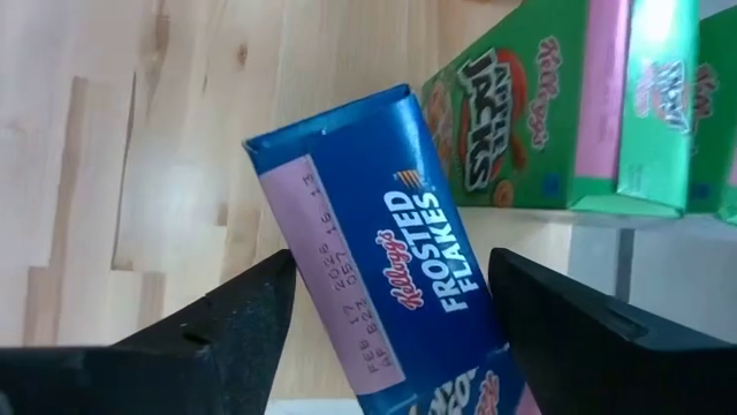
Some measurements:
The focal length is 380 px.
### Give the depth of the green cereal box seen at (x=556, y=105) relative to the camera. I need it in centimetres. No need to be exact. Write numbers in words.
eleven centimetres

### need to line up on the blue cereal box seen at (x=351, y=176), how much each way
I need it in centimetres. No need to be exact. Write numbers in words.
left: one centimetre, up: three centimetres

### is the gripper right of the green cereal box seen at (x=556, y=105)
no

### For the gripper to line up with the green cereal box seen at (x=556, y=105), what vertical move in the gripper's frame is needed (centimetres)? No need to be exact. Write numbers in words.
up: four centimetres

